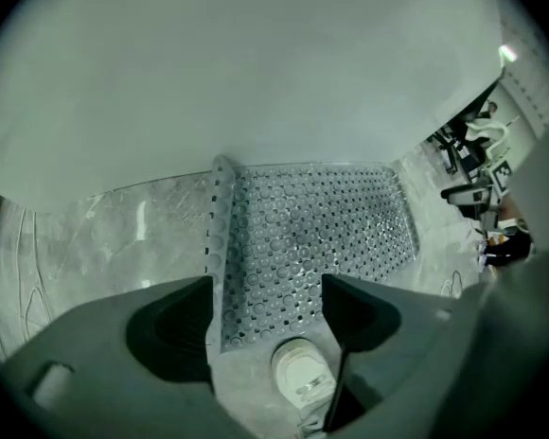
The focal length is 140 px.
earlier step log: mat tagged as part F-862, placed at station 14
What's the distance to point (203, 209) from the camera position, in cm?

27

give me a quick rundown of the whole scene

A see-through mat covered in round bumps lies on a glossy floor, with its left edge curled up, and a large pale surface fills the top of the view. Two dark gripper tips reach in from below, with a white rounded object between them near the bottom. Off to the right there's a cluttered background with what looks like a person and some equipment.

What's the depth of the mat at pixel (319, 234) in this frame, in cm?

31

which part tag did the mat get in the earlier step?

The mat was tagged as part F-862.

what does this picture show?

A wrist or gripper camera view of two dark jaw tips in front of a clear, bumpy mat lying on a shiny grey floor.

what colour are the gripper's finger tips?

Black

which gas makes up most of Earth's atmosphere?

Nitrogen

